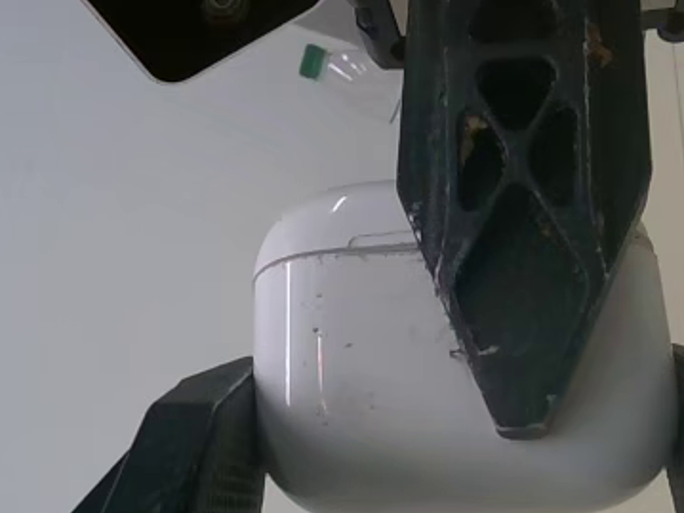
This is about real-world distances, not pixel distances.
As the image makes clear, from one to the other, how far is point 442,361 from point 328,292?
0.052 feet

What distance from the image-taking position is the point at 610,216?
73mm

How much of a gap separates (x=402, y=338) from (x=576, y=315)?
2.0cm

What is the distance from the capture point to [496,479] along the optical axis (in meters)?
0.080

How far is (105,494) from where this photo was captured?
6.8 cm

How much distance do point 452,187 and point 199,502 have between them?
39 mm

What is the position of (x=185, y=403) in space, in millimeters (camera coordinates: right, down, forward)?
(-16, 16, 80)

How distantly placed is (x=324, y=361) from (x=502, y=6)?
0.143 feet

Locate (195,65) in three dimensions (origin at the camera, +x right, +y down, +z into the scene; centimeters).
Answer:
(-2.6, -3.4, 13.9)

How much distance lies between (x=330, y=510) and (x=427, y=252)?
0.033 m

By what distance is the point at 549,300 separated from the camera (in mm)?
75

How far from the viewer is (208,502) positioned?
0.226 feet

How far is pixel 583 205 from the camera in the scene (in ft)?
0.241

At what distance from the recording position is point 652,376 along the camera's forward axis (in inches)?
3.21

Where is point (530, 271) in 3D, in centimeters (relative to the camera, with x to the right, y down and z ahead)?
(1.9, 0.2, 7.5)

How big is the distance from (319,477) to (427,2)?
56 millimetres

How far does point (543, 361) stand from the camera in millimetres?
75

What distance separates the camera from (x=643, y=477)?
80 millimetres
